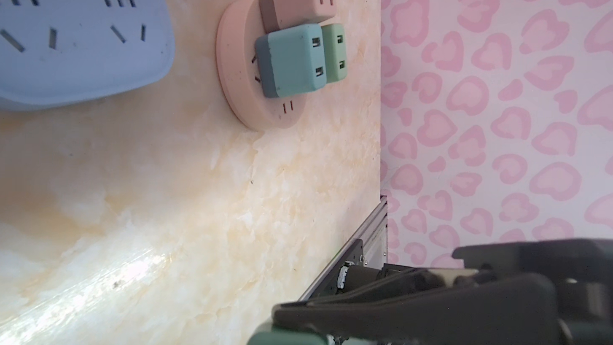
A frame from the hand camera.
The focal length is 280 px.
After swapping the teal plug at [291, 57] with the white adapter, is the white adapter on the right or left side of the teal plug, as seen by the camera? -> right
Where would you grab the white adapter, its left or right side, to pull it in toward the middle of the image? -> right
